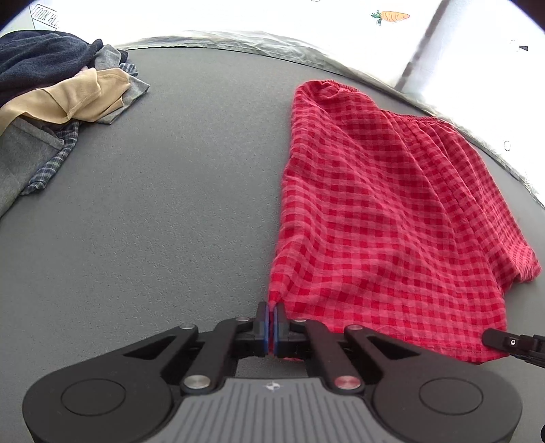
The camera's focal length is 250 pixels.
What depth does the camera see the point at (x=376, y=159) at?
The range from the camera to the point at (x=376, y=159) is 27.5 cm.
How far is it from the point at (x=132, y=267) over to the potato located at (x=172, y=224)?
I don't see any potato in this image.
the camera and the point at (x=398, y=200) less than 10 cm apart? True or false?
False
